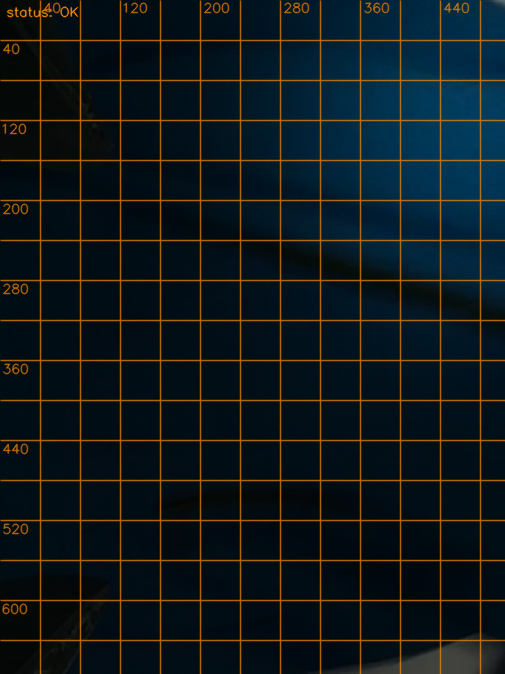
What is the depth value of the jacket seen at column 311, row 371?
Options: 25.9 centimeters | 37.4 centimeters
37.4 centimeters
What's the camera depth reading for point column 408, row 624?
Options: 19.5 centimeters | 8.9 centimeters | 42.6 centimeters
42.6 centimeters
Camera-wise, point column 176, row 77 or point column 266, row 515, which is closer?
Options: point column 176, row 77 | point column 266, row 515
point column 176, row 77
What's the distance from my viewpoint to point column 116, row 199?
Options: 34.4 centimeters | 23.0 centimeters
34.4 centimeters
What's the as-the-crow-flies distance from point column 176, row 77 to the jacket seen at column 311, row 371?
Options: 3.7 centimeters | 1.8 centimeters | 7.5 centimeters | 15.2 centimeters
15.2 centimeters
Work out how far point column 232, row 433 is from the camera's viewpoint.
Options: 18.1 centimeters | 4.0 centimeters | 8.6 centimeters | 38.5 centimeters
38.5 centimeters
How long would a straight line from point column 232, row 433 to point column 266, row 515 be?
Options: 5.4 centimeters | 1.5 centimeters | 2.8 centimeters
5.4 centimeters
